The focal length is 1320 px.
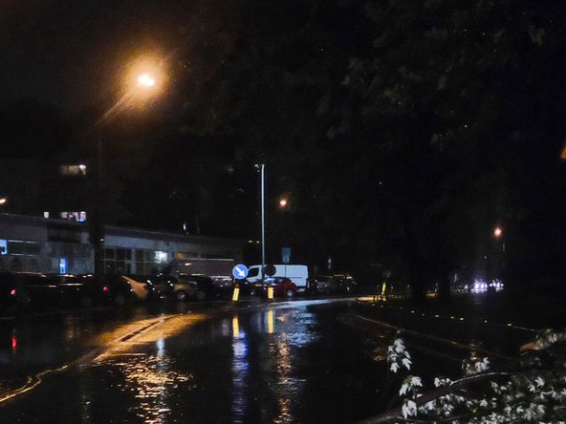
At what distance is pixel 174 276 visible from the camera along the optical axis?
70025 millimetres

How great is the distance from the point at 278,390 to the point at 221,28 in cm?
847

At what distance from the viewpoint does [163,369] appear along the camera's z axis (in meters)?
21.6

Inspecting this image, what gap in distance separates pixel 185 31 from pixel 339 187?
381 inches

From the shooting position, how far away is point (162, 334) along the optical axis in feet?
107

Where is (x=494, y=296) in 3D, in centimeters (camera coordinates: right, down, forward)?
(899, 359, 5567)

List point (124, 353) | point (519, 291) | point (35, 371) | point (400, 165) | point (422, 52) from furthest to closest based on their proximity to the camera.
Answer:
point (519, 291) > point (400, 165) > point (124, 353) > point (35, 371) > point (422, 52)

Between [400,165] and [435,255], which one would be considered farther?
[435,255]

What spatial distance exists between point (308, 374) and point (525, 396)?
7.62m

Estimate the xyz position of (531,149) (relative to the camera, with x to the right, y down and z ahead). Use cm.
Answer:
(405, -102, 2139)

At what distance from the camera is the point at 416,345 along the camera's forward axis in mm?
28817

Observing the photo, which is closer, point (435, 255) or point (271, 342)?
point (271, 342)

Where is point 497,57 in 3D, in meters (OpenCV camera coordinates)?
(2.69, -1.93, 16.42)

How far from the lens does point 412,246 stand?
4294 centimetres

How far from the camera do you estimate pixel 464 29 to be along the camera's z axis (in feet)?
55.2

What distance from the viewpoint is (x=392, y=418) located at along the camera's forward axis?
13417mm

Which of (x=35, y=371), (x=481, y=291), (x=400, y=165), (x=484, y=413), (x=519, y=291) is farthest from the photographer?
(x=481, y=291)

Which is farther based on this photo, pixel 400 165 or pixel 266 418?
pixel 400 165

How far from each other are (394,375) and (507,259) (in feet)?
111

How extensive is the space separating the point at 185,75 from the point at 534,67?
32.6ft

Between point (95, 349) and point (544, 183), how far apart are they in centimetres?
964

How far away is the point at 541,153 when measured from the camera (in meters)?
21.6

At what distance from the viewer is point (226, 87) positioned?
81.1 ft
